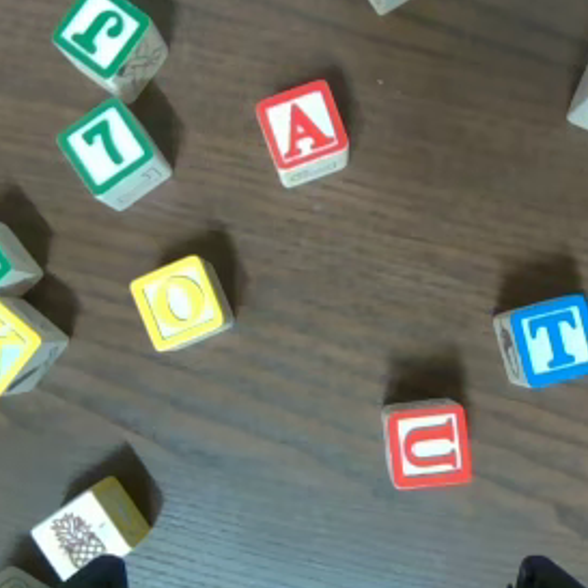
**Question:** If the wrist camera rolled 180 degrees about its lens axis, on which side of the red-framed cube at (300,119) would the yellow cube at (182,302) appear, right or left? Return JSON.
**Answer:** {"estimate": "right"}

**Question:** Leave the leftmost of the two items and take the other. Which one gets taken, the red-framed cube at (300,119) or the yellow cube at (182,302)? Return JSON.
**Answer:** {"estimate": "the red-framed cube"}

